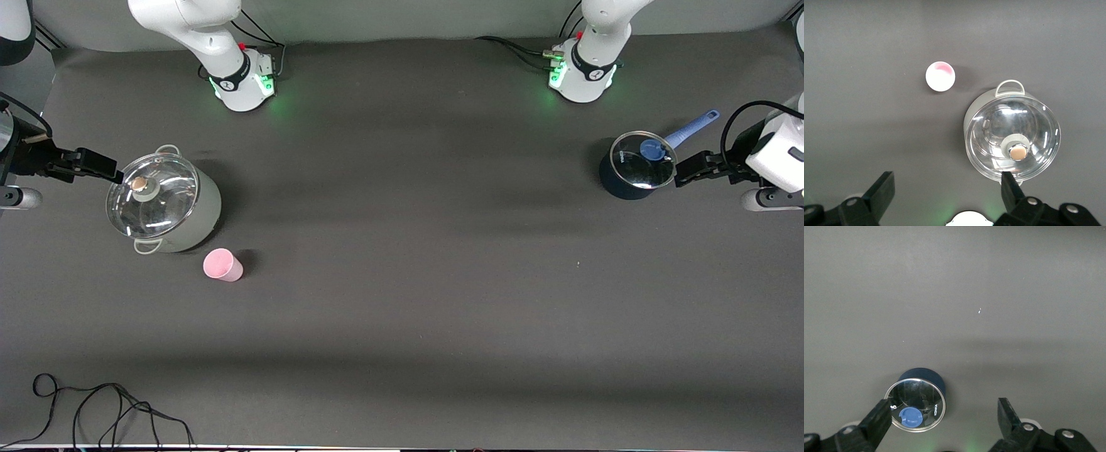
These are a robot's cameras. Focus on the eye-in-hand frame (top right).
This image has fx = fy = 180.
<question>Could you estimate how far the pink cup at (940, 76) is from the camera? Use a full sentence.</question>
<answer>The estimated depth of the pink cup at (940, 76) from the camera is 52.2 cm.</answer>
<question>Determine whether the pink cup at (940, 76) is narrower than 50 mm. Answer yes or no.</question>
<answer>No</answer>
